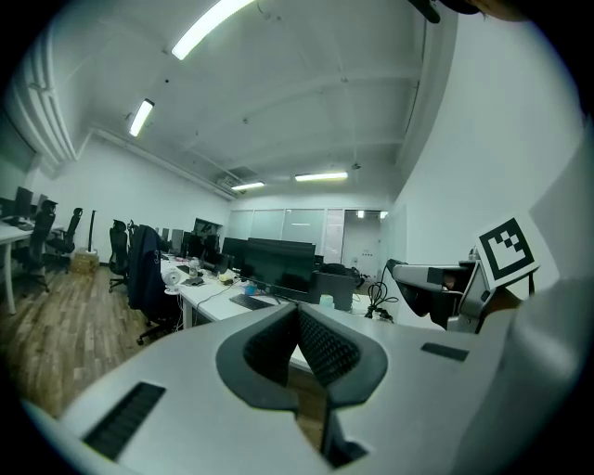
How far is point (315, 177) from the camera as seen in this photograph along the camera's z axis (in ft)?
11.292

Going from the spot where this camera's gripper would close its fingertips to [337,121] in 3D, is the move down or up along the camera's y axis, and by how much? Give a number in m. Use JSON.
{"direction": "up", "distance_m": 2.535}

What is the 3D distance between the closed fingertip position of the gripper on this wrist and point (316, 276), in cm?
103.6

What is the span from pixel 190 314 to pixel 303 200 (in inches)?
165.38

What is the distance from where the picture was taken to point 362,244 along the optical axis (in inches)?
153.20

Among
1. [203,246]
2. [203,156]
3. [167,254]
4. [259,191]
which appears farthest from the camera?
[259,191]

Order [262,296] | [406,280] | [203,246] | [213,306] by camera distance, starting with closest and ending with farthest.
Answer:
[406,280] < [213,306] < [262,296] < [203,246]

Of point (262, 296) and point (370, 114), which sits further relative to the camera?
point (370, 114)

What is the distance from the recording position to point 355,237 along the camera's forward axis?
3.953 meters

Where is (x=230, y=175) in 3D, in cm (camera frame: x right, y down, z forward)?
(-259.3, -235.2, 488.1)

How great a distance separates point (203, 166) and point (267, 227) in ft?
11.129

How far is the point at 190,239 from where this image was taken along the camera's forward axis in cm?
189.3

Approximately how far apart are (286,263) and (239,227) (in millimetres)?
4826

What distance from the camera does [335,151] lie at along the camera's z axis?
3437 mm

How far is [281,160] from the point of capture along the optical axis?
410.7 centimetres

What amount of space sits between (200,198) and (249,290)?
5144 millimetres

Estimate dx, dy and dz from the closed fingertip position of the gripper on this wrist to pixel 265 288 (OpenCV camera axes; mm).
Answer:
(-308, 441, 1148)

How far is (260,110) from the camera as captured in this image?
231.5 centimetres

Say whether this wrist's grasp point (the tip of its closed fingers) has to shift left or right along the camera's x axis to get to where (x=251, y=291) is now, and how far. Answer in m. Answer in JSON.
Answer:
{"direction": "left", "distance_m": 0.414}

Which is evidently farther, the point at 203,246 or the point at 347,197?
the point at 347,197

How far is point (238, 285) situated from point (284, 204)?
3778 millimetres

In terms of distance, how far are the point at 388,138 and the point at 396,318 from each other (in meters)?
3.932

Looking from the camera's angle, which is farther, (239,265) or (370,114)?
(370,114)

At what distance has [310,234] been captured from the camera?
4243 millimetres

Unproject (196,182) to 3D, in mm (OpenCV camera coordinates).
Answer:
(-3632, -1947, 4210)

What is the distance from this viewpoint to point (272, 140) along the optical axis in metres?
3.258

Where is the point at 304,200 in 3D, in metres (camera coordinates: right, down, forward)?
(0.231, -1.171, 4.506)
